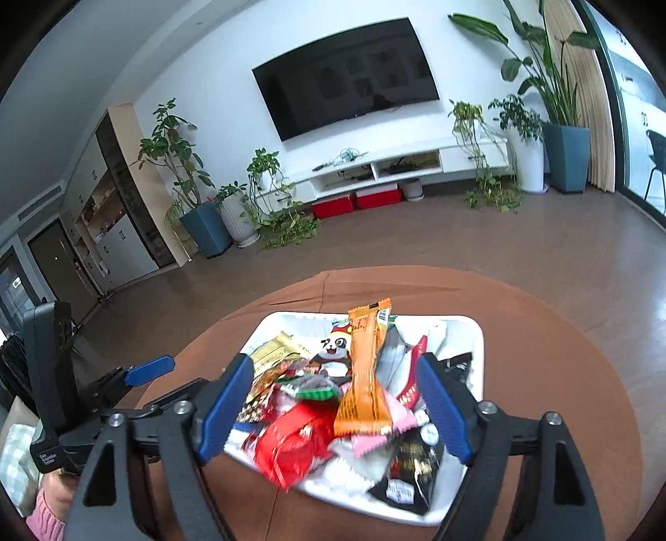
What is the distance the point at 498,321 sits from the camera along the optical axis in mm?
230

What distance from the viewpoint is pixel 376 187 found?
177.4 centimetres

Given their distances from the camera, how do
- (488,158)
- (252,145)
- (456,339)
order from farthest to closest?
(252,145), (488,158), (456,339)

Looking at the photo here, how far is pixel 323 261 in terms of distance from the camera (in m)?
1.509

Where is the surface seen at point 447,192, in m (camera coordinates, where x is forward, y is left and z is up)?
(1.601, -0.808, 0.683)

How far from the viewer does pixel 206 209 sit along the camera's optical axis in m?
2.096

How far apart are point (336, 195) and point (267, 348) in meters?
1.804

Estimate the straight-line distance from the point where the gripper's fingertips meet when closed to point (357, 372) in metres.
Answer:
0.060

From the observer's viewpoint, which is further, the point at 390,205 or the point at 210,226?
the point at 210,226

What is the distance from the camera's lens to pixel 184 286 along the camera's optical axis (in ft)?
6.716

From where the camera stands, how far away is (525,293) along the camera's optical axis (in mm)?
235

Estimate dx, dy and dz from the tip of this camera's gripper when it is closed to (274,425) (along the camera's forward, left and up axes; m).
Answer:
(0.053, 0.049, -0.073)

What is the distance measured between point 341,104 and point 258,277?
4.692 feet

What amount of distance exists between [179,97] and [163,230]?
1.486m

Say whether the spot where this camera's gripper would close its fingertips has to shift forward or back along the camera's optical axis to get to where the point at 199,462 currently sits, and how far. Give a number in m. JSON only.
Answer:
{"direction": "back", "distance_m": 0.076}

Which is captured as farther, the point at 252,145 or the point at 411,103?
the point at 252,145

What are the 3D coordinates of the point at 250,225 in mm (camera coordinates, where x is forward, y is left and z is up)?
(2121, 729, 555)

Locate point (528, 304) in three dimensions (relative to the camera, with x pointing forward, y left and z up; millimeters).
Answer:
(225, -217, -17)

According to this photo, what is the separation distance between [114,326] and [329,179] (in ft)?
9.372

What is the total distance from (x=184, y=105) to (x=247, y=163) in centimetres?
98.3

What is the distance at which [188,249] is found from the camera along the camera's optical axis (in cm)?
260.2

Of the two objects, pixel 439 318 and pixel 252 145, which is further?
pixel 252 145

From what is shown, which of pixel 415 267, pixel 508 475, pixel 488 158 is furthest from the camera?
pixel 488 158

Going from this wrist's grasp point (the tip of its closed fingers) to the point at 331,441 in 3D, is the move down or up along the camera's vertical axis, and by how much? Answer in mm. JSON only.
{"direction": "down", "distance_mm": 87}

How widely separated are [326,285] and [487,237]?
1117 mm

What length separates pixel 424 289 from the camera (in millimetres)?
320

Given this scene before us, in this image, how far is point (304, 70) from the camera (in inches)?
55.32
